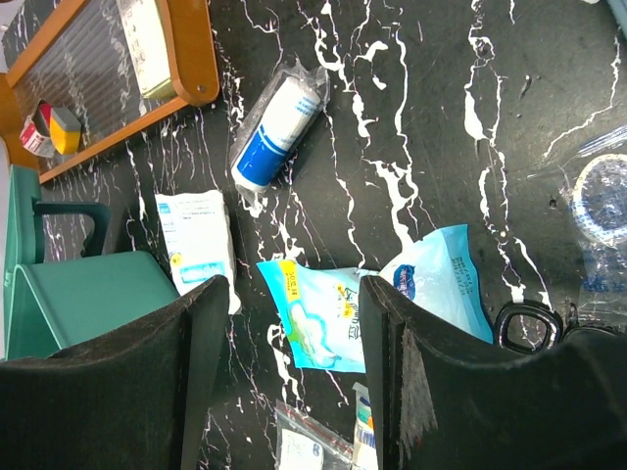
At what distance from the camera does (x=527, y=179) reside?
0.641 feet

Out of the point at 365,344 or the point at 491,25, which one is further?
the point at 491,25

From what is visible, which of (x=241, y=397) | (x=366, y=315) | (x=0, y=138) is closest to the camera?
(x=366, y=315)

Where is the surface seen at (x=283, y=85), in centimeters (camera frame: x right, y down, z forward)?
(-2.0, -10.2, 25.7)

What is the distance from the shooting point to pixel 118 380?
2.38 inches

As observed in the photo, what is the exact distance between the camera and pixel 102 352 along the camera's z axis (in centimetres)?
7.3

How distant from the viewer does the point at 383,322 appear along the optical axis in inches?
4.05

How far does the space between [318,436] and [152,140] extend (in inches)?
13.10

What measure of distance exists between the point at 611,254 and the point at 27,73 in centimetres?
73.6

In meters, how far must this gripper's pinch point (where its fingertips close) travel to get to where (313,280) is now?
0.117

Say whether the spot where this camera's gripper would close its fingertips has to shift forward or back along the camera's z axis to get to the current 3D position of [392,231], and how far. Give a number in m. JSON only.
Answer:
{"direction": "forward", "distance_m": 0.098}

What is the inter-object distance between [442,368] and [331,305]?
197mm

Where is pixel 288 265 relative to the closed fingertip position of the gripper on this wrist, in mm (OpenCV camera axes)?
(-10, 3, 130)

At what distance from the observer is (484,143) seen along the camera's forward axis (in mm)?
206

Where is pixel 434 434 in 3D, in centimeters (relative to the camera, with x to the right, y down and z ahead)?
(2.1, 3.4, 6.7)

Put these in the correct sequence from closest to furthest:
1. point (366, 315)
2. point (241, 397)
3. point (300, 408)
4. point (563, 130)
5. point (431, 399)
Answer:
point (431, 399) → point (366, 315) → point (563, 130) → point (300, 408) → point (241, 397)

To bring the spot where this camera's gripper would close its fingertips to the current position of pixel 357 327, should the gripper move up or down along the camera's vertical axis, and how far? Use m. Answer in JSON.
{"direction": "down", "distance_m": 0.040}

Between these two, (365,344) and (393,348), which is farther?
(365,344)

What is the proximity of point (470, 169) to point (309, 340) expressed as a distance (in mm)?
157

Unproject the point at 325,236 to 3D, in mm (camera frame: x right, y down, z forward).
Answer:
(8, -2, 281)

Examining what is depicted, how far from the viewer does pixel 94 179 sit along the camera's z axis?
0.511 meters

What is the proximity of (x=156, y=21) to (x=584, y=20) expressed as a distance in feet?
0.961

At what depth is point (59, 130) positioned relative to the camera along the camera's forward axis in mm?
501

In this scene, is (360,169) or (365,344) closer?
(365,344)

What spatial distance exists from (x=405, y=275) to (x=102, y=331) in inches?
11.12

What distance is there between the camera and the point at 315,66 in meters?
0.268

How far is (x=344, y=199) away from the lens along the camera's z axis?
0.876ft
